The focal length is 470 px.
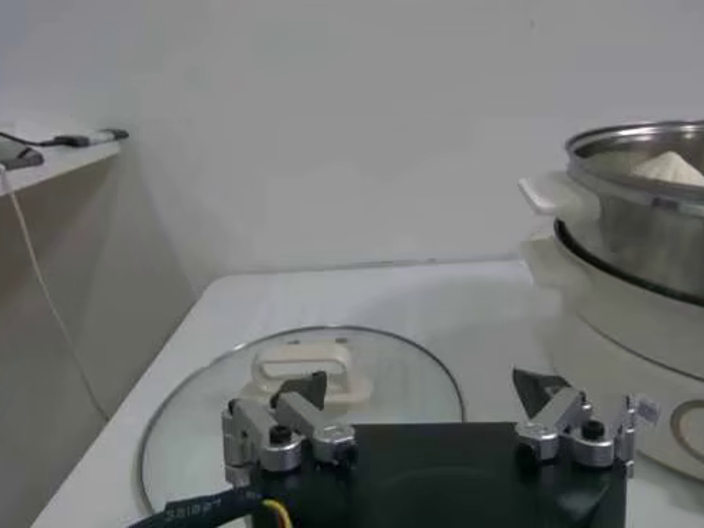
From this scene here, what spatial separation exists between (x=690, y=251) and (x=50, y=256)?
2.684 ft

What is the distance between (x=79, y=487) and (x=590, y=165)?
0.467 metres

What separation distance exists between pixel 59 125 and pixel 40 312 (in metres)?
0.305

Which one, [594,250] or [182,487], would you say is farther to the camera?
[182,487]

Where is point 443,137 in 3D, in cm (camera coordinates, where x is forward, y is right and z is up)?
(63.9, 12.7, 17.4)

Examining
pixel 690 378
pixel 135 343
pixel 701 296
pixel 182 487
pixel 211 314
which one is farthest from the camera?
pixel 135 343

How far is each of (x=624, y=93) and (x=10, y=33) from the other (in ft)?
2.595

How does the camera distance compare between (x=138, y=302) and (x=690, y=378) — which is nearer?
(x=690, y=378)

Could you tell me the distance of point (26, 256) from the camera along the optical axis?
2.477 feet

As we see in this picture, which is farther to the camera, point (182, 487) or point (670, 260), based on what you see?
point (182, 487)

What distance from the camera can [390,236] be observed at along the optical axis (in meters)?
0.704

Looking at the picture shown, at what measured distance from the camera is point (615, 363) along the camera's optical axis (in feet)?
1.107

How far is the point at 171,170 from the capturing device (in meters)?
0.688

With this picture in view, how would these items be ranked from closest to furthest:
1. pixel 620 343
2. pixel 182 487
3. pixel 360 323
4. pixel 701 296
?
pixel 701 296
pixel 620 343
pixel 182 487
pixel 360 323

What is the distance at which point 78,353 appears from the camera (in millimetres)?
825

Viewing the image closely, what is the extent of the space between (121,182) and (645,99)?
73.6 cm

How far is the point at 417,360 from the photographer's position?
490 millimetres

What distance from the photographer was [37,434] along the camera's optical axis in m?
0.901

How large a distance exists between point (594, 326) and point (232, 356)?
373mm

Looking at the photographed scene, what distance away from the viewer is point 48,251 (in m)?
0.750

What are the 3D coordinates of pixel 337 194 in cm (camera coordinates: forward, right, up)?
(68.4, -1.9, 10.0)

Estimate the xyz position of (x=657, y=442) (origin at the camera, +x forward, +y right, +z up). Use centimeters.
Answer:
(32.1, 22.3, -13.1)

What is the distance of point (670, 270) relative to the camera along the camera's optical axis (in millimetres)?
278
